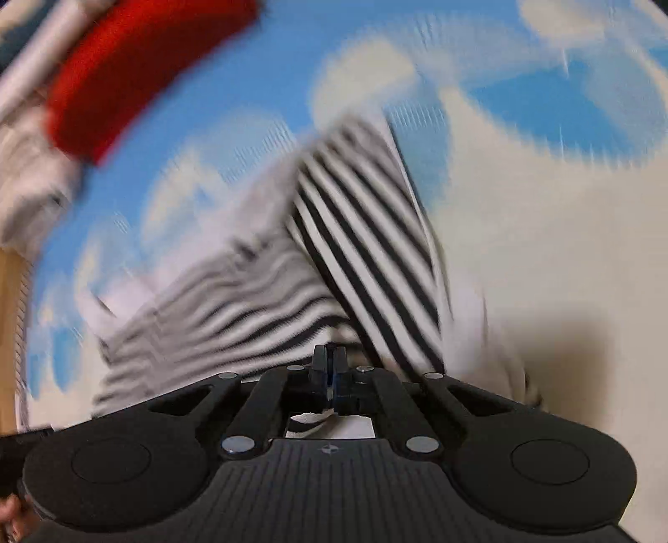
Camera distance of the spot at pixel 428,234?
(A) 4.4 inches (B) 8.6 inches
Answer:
(B)
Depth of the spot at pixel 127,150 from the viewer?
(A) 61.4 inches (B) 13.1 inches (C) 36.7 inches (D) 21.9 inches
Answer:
(D)
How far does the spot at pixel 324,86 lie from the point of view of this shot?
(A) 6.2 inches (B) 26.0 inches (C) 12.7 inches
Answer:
(C)
